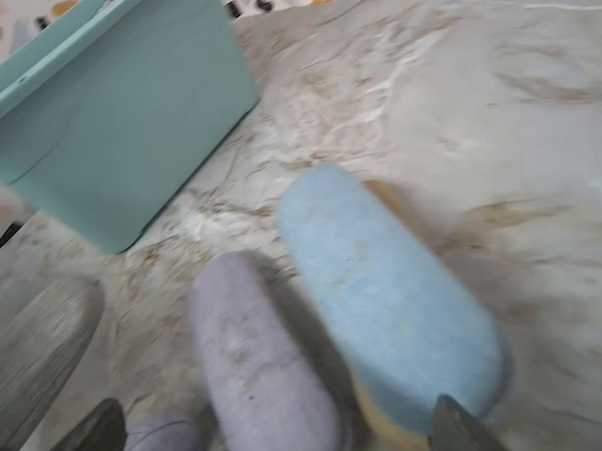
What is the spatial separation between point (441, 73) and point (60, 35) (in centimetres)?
45.7

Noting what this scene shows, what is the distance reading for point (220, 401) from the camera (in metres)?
0.197

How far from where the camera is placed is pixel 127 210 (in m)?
0.355

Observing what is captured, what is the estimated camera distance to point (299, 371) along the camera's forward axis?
0.620 feet

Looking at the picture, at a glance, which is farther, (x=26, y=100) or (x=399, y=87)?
(x=399, y=87)

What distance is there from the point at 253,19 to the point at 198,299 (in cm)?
57.4

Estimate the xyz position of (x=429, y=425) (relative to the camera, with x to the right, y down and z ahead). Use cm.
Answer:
(4.7, 6.9, 13.7)

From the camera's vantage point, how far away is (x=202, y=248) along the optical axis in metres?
0.328

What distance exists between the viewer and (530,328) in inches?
7.60

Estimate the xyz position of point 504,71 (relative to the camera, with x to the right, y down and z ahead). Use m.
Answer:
(0.173, -0.123, 0.310)

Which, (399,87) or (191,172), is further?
(191,172)

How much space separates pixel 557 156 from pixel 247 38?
20.31 inches

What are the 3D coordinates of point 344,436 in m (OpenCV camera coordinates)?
(0.020, 0.095, 0.176)

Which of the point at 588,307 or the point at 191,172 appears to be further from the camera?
the point at 191,172

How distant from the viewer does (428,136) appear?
30.1 centimetres

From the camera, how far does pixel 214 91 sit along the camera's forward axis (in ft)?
1.277

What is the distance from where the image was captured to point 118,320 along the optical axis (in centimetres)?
31.5

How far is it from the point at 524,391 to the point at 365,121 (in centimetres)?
24.0

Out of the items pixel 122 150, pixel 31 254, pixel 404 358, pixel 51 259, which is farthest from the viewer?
pixel 31 254

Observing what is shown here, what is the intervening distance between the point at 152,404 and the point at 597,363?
26.4cm

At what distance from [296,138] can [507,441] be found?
11.28 inches

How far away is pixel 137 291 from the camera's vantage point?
329 millimetres

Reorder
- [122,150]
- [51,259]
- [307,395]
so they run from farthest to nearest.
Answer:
[51,259] → [122,150] → [307,395]
